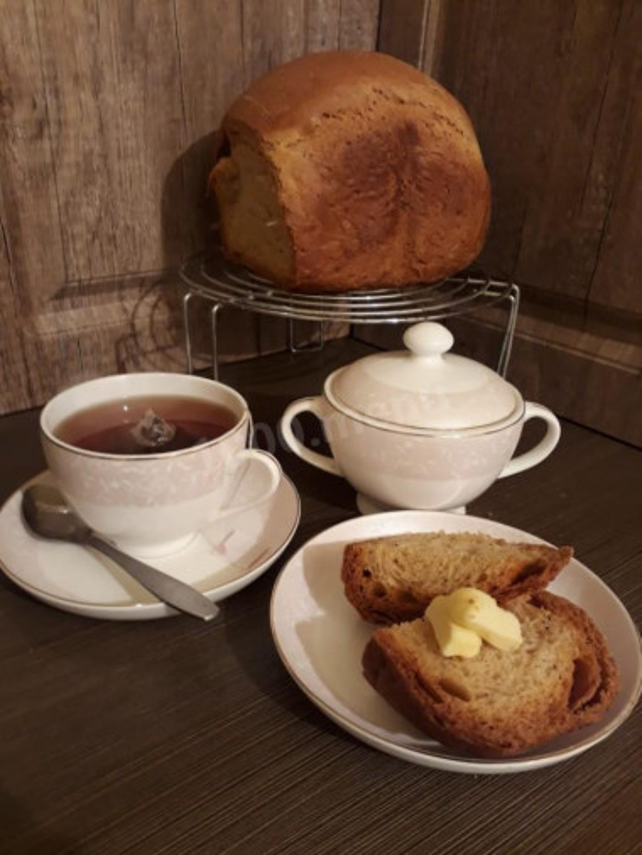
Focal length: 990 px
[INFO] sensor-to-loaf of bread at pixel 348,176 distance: 63.1 cm
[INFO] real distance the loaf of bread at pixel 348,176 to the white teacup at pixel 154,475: 26.5 cm
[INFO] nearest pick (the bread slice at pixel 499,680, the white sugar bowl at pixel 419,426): the bread slice
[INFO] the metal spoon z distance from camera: 50.6 cm
